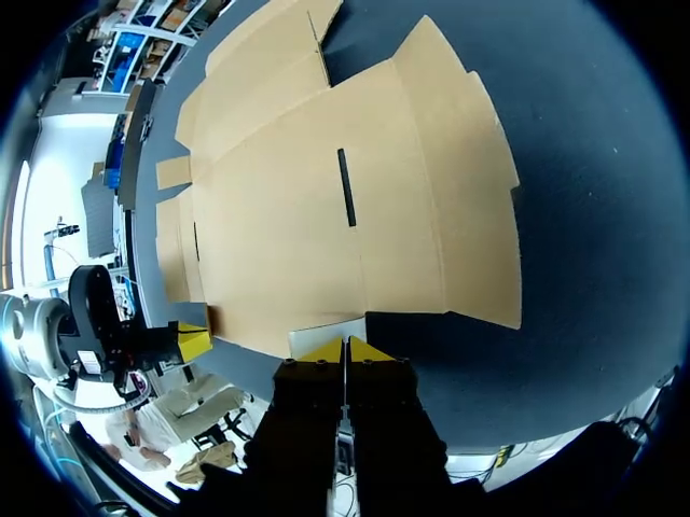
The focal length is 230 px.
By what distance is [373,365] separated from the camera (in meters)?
0.078

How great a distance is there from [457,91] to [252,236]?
6.43 inches

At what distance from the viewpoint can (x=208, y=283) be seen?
0.673ft

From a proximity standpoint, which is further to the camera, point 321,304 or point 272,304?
point 272,304

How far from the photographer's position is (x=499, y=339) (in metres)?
0.087

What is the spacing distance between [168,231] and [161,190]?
13.2 centimetres

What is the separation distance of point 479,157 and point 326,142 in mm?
85

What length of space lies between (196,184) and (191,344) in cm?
17.1

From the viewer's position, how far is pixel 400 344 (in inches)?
4.44

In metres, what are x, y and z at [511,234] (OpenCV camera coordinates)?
(0.072, -0.011, 0.081)

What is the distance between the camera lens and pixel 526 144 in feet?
0.231

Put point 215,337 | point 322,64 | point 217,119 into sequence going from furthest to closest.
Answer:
1. point 215,337
2. point 217,119
3. point 322,64

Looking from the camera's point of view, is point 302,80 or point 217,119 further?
point 217,119

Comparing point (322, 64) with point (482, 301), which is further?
point (322, 64)

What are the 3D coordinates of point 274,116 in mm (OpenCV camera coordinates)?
(-55, -106, 139)

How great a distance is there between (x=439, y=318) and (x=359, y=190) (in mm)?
76

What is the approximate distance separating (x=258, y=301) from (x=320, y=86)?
0.531 ft

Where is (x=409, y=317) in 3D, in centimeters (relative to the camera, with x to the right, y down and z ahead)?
(3.1, 2.9, 10.9)

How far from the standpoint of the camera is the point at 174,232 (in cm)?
23.6

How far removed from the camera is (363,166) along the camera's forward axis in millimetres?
112

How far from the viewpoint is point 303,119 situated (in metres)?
0.127

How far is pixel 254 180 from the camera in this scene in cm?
15.3

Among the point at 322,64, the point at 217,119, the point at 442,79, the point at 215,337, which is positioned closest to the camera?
the point at 442,79
